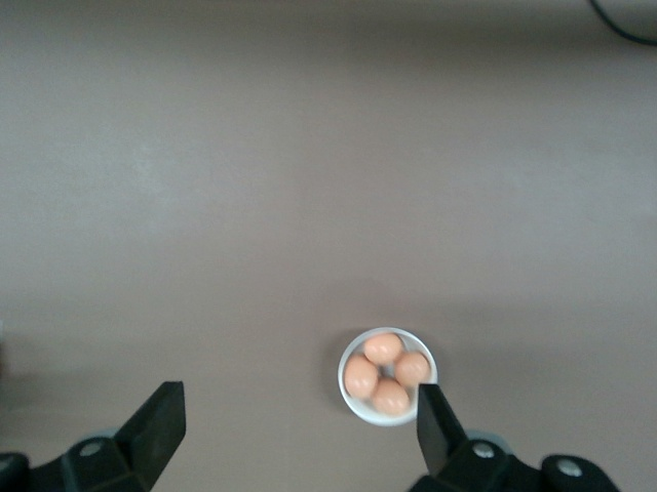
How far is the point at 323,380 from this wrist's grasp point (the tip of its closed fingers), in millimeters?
382

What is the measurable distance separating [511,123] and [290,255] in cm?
33.8

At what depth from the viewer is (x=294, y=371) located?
525 mm

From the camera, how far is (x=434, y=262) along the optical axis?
1.716ft

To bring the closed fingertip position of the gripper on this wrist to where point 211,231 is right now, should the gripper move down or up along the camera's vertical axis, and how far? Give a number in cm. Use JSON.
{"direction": "up", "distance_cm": 8.1}

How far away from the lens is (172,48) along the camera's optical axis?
0.502 meters

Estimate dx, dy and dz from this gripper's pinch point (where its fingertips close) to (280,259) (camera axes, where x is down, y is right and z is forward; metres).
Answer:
(-0.044, -0.054, 0.354)

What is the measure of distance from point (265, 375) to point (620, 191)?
0.533 m

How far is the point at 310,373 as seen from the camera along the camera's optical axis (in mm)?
526

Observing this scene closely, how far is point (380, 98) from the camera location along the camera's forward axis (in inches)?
20.14

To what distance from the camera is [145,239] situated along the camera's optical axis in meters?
0.513

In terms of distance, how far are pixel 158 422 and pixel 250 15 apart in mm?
518

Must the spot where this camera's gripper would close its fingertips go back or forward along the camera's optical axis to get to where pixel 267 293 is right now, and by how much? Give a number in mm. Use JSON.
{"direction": "forward", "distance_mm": 356}

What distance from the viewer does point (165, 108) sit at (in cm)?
50.5

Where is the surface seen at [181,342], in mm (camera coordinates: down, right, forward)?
(126, -197, 521)

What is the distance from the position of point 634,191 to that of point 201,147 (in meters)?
0.575

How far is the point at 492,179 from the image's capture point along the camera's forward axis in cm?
52.0

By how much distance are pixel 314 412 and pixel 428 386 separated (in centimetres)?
42.8

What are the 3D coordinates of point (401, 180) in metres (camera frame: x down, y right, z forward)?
(-0.087, 0.092, 0.517)

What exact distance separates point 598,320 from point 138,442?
1.948 feet

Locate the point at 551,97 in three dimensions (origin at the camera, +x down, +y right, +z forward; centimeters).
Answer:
(-19.7, 29.0, 51.7)

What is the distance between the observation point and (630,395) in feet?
1.765
